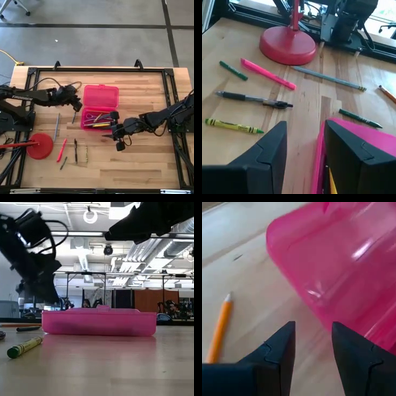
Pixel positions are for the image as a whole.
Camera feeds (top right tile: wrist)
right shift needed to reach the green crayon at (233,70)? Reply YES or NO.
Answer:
NO
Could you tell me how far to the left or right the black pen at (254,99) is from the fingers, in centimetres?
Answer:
left 7
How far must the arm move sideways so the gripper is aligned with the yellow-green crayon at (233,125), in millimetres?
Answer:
left 95
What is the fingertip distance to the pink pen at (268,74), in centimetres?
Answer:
27
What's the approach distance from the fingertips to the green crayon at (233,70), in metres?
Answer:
0.26
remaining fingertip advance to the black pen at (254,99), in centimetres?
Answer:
20
